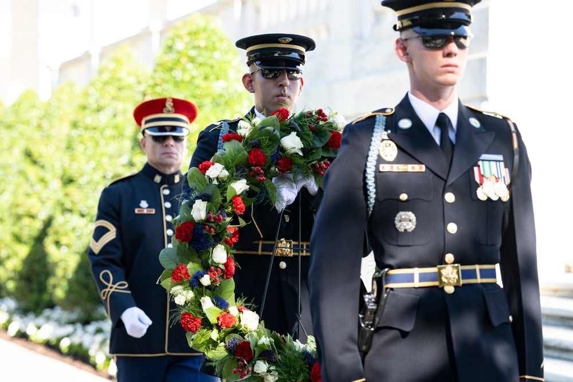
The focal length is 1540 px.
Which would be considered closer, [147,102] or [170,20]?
[147,102]

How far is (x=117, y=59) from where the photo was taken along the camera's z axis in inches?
875

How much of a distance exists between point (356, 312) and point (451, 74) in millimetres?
845

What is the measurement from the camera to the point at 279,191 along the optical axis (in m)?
7.12

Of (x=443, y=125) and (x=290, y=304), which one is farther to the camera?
(x=290, y=304)

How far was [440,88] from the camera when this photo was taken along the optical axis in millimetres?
5199

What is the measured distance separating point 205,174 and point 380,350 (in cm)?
246

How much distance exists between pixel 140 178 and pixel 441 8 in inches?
242

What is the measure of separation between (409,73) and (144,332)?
452cm

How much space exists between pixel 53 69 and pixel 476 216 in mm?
40069

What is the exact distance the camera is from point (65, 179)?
21.6 meters

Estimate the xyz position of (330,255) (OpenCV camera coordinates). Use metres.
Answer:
(0.15, 0.21, 5.08)

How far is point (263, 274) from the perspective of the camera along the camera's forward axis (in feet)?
24.3

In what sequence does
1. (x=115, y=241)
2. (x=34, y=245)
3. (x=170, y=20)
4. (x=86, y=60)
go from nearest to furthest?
1. (x=115, y=241)
2. (x=34, y=245)
3. (x=170, y=20)
4. (x=86, y=60)

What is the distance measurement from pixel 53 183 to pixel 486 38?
1053cm

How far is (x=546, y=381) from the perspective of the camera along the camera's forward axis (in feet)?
36.6

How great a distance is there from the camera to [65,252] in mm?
20141

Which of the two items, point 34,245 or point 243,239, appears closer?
point 243,239

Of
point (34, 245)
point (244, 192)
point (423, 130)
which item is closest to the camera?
point (423, 130)

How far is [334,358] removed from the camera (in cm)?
483

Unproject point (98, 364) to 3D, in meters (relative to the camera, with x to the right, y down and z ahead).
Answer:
(-2.21, 2.05, 18.11)

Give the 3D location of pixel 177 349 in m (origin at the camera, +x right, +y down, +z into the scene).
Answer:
(-0.70, 1.02, 9.84)

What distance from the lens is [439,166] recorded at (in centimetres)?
516
